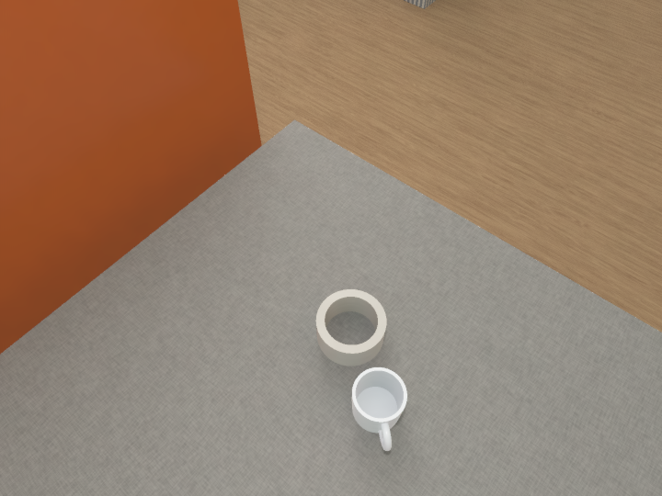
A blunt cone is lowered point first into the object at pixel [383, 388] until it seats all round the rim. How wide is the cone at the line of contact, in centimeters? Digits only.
6.2
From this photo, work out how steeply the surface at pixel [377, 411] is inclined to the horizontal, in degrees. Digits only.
0
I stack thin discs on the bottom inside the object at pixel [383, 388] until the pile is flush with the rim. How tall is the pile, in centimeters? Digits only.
5.9
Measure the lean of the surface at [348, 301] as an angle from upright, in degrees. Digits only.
1
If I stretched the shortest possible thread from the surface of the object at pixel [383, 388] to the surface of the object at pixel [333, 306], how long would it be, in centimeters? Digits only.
3.1
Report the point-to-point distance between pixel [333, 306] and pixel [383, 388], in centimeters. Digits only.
13.6
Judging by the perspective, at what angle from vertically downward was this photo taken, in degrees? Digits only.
34
